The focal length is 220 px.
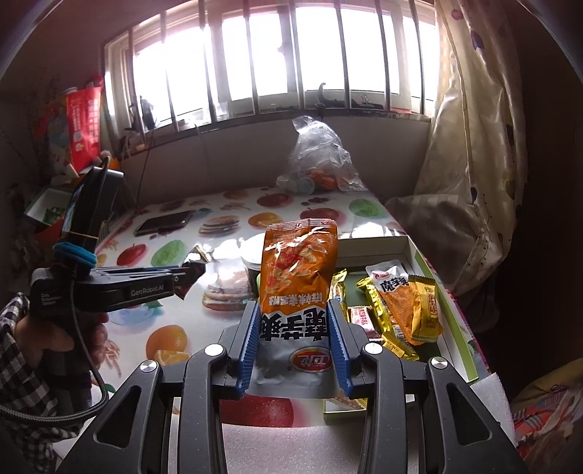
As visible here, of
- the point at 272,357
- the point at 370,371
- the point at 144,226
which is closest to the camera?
the point at 370,371

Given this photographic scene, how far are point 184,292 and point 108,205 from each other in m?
0.136

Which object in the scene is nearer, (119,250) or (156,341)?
(156,341)

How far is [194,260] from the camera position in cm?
23.9

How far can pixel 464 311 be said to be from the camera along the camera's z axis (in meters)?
0.519

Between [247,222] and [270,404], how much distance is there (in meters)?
0.370

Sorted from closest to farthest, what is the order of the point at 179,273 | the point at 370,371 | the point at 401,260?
the point at 370,371 → the point at 179,273 → the point at 401,260

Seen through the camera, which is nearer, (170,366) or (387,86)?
(170,366)

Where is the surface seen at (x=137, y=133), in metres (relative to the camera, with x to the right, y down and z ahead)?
(-0.556, -0.417, 0.598)

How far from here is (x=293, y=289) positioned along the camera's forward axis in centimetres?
12.4

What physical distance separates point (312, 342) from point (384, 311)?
0.152m

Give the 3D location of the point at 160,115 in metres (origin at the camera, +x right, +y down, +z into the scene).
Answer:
(-0.458, -0.470, 0.590)

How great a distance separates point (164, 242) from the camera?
1.478 ft

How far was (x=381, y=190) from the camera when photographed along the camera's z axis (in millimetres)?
706

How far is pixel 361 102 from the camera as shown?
59.4 cm

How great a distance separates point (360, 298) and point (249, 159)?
552mm

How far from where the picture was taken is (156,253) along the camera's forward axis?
41.4 centimetres

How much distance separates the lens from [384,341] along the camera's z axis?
0.620 feet

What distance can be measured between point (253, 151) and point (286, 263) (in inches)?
23.53

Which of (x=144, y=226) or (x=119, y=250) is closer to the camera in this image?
(x=119, y=250)

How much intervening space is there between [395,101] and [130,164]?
971 mm

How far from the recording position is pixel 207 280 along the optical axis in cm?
33.7

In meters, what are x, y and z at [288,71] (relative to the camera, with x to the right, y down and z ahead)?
(-0.008, -0.585, 0.575)
